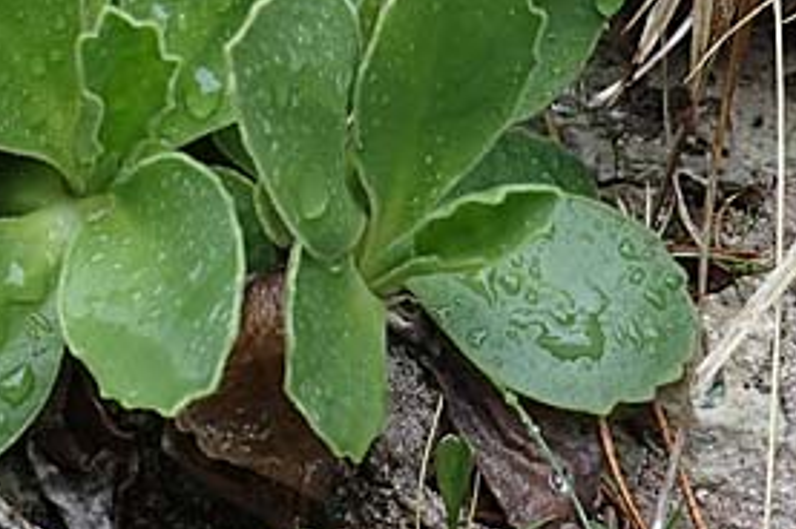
Tell me how far into the scene the brown dried leaf at (260, 403) sits, measured from the camera. Report lengths in centimetres.
About 37.3 cm.

